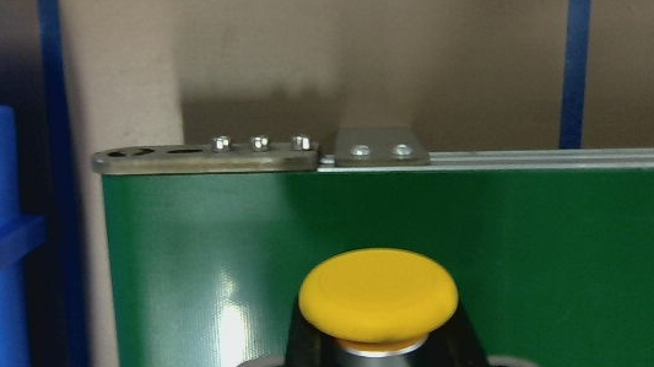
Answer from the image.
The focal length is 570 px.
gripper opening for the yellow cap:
38 mm.
